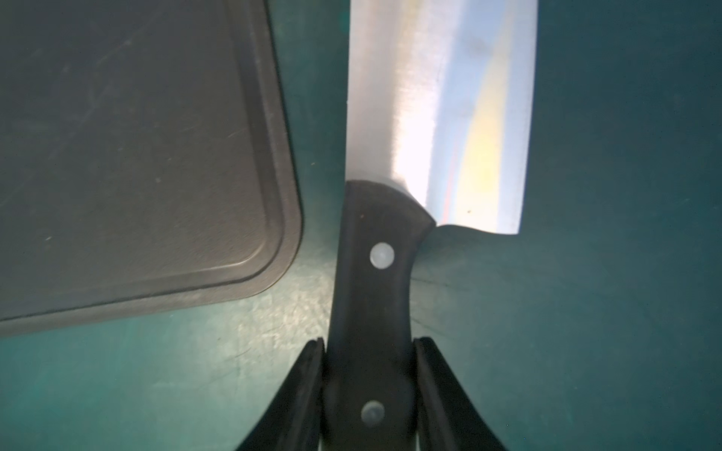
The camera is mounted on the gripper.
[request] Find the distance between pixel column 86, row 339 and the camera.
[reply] It's about 15.6 centimetres away.
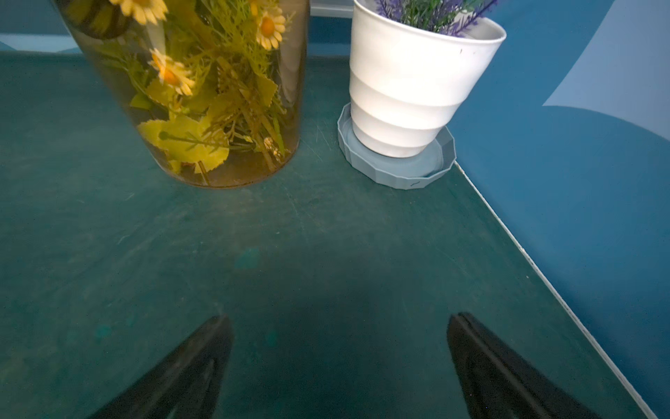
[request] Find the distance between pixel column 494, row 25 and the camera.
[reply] It's about 20.0 centimetres away.
